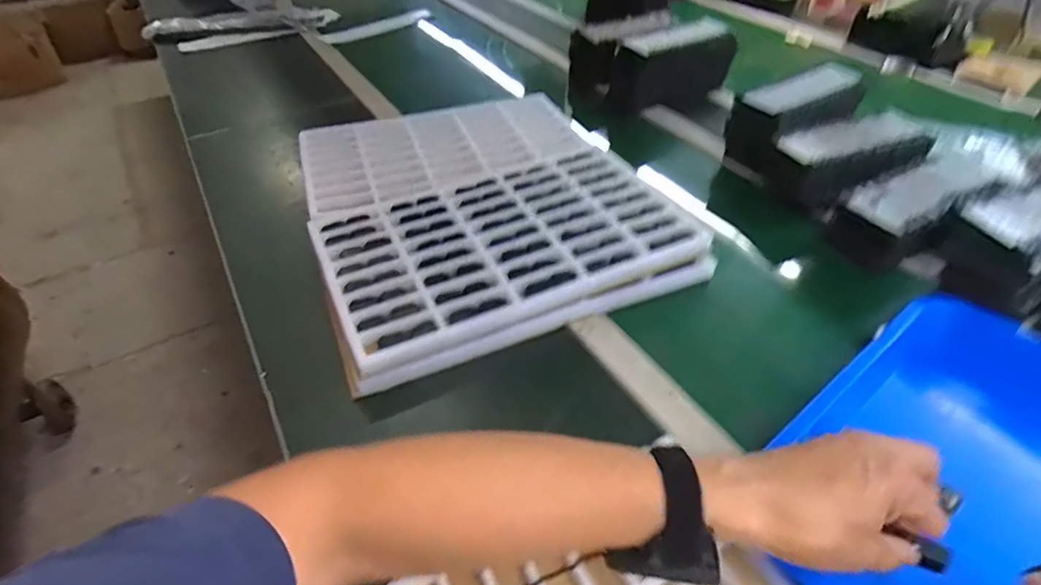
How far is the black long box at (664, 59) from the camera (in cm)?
99.0
